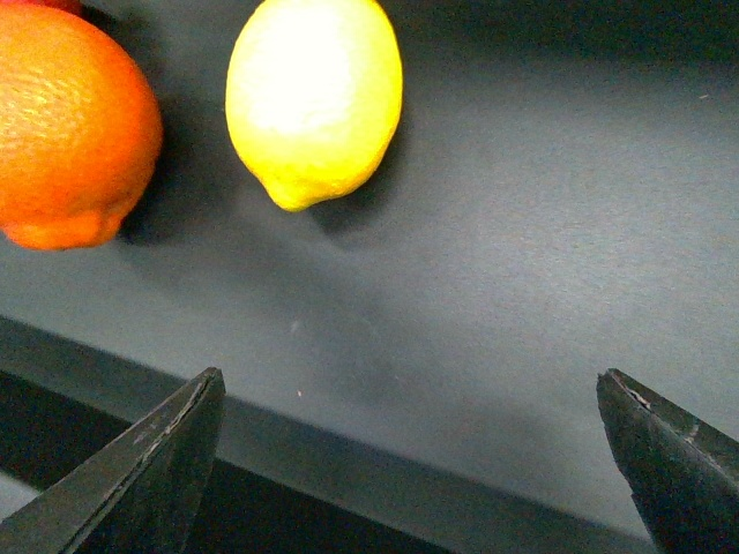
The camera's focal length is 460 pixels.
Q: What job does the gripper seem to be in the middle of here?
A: It seems to be getting ready to pick up a piece of fruit from the dark surface.
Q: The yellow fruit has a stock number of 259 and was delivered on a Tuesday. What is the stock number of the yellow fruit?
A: The yellow fruit's stock number is 259.
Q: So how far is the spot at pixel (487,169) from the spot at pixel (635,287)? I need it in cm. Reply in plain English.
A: 7.4 centimetres or so.
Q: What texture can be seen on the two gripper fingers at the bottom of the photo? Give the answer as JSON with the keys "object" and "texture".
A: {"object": "gripper fingers", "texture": "fine parallel ridges"}
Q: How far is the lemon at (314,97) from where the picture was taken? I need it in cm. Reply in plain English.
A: It's 14.2 centimetres away.
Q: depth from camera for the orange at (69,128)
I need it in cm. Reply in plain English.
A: It's about 15.6 centimetres away.
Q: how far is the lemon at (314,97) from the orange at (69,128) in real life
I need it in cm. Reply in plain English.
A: The distance is about 8.7 centimetres.
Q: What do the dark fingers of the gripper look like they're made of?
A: They look like they're made of black plastic.
